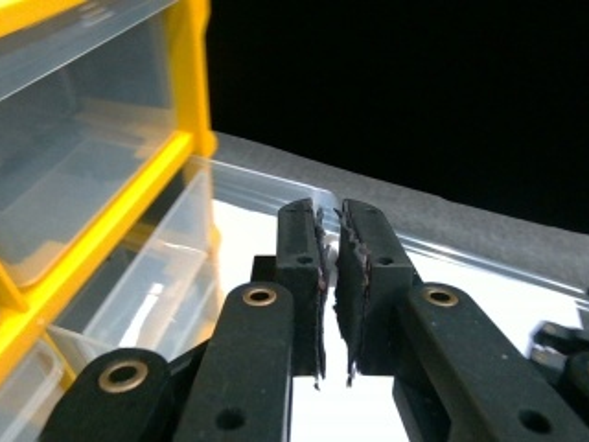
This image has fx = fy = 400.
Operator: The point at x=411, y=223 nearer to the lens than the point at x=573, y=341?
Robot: No.
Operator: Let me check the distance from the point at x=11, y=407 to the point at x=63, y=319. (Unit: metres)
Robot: Approx. 0.037 metres.
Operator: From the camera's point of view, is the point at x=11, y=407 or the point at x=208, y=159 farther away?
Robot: The point at x=208, y=159.
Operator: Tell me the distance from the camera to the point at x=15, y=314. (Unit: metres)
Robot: Approx. 0.132 metres.
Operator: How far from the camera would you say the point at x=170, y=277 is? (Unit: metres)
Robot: Approx. 0.216 metres.
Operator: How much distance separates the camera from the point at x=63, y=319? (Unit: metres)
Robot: Approx. 0.162 metres.
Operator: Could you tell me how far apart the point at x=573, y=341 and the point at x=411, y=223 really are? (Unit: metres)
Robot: Approx. 1.099 metres.
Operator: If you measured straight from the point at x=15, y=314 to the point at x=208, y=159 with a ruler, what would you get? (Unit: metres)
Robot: Approx. 0.126 metres.
